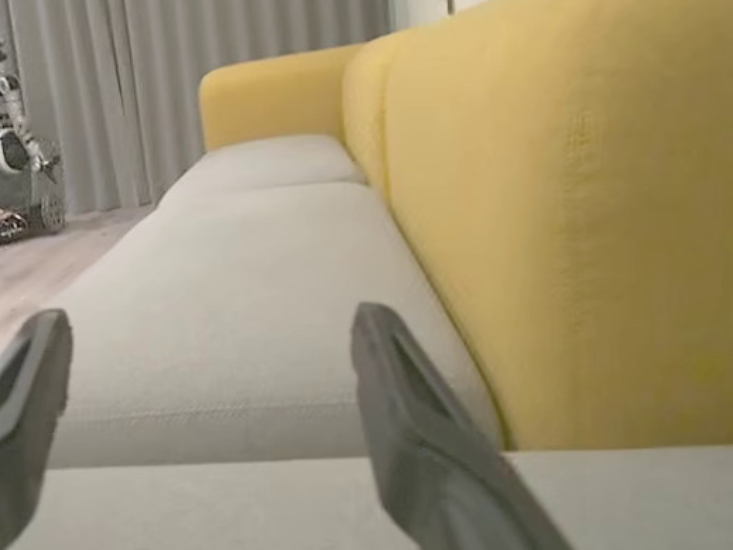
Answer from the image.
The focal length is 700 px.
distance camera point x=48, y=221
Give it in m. around 3.20 meters
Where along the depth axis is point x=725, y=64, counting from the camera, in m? around 0.52 meters
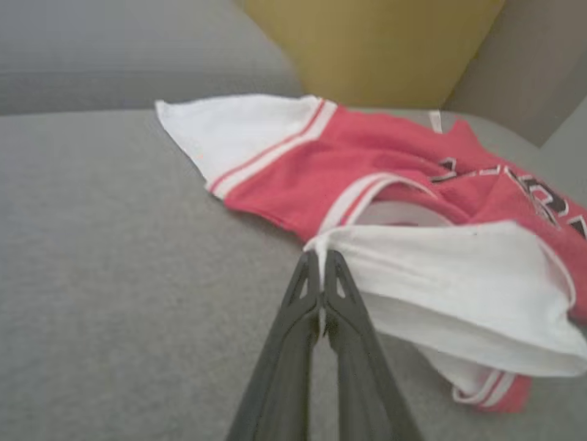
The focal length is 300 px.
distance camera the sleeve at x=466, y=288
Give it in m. around 0.12 meters
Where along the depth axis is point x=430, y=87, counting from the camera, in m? around 0.57 meters
